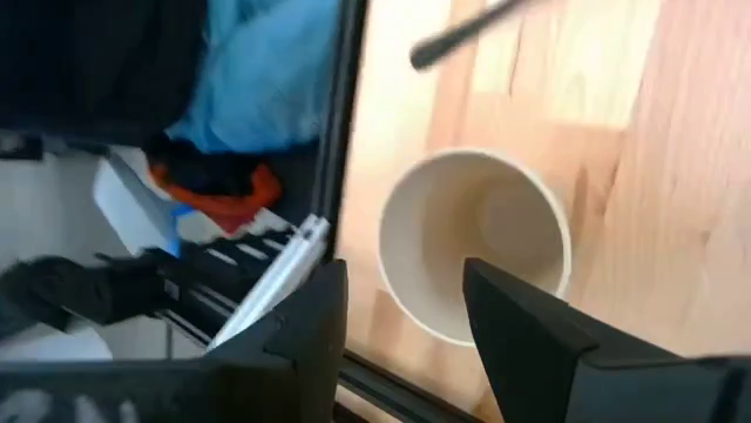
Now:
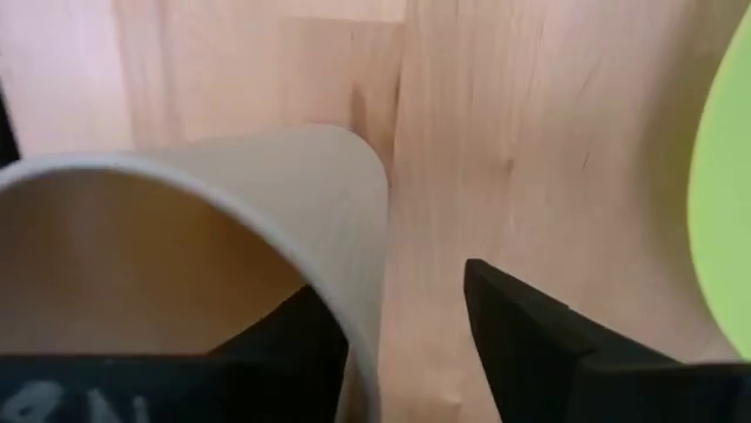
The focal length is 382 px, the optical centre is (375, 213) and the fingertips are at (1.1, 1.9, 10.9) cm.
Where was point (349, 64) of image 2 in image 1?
[581, 153]
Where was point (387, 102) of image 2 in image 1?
[605, 180]
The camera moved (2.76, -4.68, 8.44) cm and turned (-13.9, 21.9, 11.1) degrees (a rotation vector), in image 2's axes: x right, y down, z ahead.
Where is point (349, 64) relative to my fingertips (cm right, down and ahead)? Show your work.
In image 1: (581, 153)
Lens distortion: small
Without the rotation = (581, 153) rotated by (13.9, -21.9, -11.1) degrees = (404, 40)
Parallax in x = 404 - 349 = 55 px
Pixels from centre = 404 - 375 = 29 px
Depth = (focal length * move right - pixels from centre * move ahead) / parallax = (382 * 2.76 - 29 * 8.44) / 55 = (1054.32 - 244.76) / 55 = 809.56 / 55 = 14.7 cm
Right of the camera = (x - centre x) * depth / focal length = (349 - 375) * 14.7 / 382 = -1.0 cm
Down from the camera = (y - centre y) * depth / focal length = (64 - 213) * 14.7 / 382 = -5.7 cm
Offset = (right, down, depth) - fingertips = (-1.0, -5.7, 14.7) - (1.1, 1.9, 10.9) = (-2.1, -7.6, 3.8) cm
Would closing now pinch that exact spot? no
